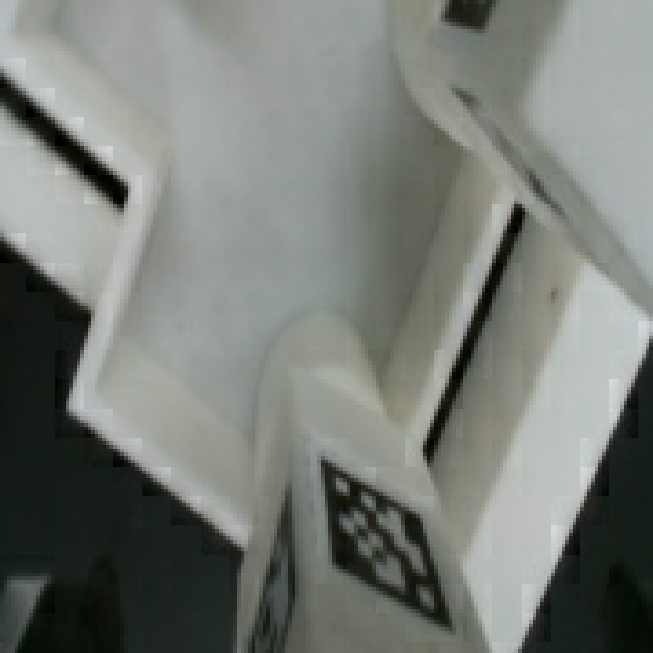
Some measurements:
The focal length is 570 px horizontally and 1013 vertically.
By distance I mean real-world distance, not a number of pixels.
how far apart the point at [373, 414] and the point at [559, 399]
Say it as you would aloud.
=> Forty-five millimetres.
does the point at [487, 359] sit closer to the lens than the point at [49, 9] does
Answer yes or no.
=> No.
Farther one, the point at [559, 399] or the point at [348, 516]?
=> The point at [559, 399].
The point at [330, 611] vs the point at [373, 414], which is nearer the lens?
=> The point at [330, 611].
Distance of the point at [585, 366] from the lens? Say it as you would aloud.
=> One hundred thirty-three millimetres.
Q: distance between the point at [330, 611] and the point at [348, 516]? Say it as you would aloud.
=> Eighteen millimetres.
